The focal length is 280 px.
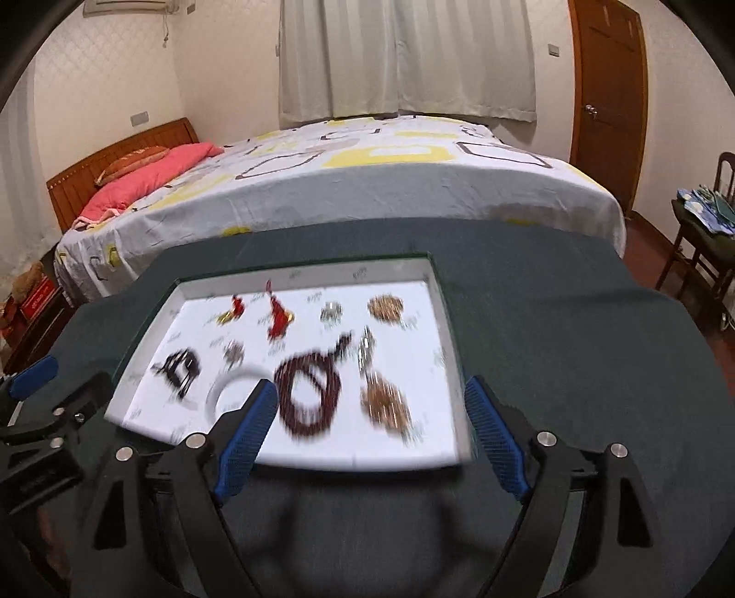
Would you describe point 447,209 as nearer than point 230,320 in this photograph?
No

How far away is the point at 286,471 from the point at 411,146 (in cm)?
67.8

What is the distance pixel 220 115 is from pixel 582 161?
2740mm

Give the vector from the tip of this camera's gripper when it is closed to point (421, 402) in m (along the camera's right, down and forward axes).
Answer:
(0.036, 0.033, 0.072)

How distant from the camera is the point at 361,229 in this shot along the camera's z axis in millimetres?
452

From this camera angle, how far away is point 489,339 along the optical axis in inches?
9.44

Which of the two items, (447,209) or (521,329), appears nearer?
(521,329)

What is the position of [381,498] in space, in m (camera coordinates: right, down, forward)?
(0.007, 0.122, 0.152)

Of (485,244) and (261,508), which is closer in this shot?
(261,508)

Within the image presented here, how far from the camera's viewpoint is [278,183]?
49.0cm

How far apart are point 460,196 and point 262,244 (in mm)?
361

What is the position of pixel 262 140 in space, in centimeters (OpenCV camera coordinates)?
(-63.1, -97.9, 133.1)

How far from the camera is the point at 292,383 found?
0.222 meters

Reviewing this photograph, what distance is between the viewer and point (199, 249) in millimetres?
499

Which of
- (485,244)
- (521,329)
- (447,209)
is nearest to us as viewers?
(521,329)

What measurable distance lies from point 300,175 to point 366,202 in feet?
0.460

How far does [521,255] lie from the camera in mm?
349

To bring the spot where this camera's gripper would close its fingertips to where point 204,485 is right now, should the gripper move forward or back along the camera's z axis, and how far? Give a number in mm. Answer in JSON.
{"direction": "back", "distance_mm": 75}

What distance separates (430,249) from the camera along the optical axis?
0.381m

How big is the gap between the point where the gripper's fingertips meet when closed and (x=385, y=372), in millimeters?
98

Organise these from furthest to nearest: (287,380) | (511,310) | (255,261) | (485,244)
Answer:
(255,261)
(485,244)
(511,310)
(287,380)

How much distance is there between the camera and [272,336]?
26.7cm

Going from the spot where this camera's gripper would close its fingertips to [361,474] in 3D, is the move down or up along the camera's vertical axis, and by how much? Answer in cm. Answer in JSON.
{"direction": "down", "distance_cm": 7.3}

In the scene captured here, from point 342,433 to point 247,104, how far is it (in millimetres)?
2202

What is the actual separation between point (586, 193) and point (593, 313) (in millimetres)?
329

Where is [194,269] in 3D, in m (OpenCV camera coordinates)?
(-0.314, -0.070, 0.427)

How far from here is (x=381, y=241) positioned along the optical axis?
0.416m
